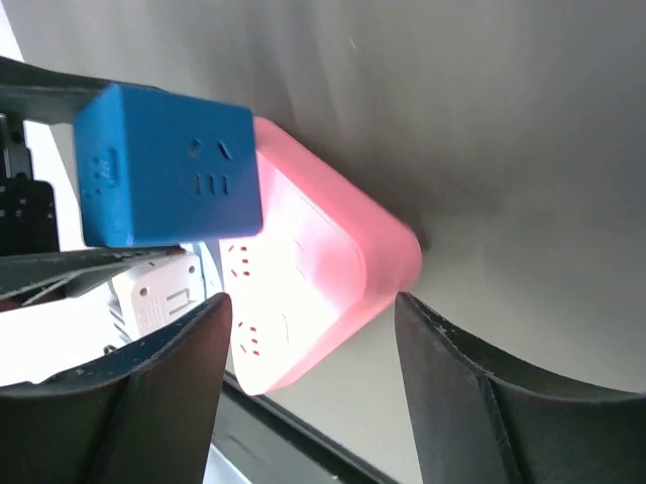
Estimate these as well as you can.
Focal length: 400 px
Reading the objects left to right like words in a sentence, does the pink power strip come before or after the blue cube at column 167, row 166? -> After
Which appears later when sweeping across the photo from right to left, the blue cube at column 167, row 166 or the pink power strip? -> The blue cube
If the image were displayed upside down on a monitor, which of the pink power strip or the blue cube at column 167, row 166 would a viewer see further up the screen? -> The pink power strip
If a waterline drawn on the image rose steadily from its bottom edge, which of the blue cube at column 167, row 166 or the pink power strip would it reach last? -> The blue cube
